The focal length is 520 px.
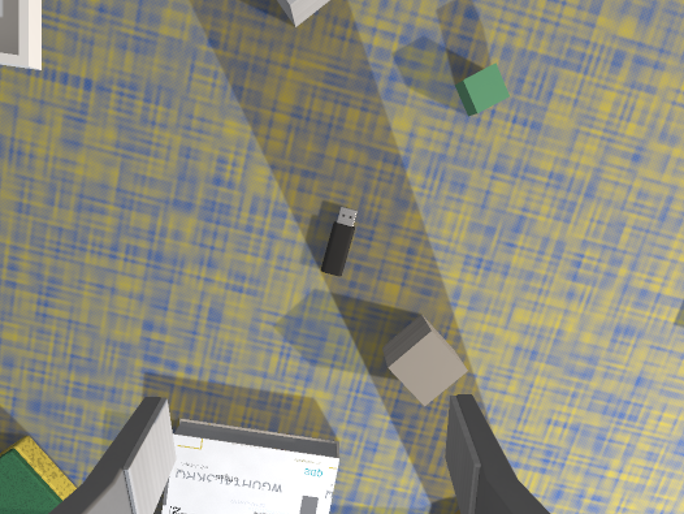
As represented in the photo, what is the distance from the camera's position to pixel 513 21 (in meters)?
0.361

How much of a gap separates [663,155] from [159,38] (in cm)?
36.8

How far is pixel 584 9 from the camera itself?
0.361 metres

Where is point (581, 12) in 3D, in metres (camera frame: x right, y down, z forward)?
(0.164, -0.167, 0.361)

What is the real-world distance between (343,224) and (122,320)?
0.185 m

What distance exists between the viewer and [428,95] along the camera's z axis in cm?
36.8

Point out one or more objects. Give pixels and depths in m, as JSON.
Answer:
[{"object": "plug", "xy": [340, 242], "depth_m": 0.376}, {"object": "book", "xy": [245, 509], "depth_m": 0.396}, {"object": "cube", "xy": [423, 361], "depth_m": 0.361}, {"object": "sponge", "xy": [14, 491], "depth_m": 0.387}]

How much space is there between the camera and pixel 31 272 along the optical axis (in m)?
0.383

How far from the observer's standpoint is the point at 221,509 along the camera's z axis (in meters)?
0.396

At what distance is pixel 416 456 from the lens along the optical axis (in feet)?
1.374

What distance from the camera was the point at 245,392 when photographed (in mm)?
405

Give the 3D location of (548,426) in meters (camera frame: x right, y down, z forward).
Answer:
(0.169, 0.139, 0.417)

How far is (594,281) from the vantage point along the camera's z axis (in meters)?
0.396

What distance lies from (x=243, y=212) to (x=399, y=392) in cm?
18.6

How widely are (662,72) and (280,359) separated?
34.7cm
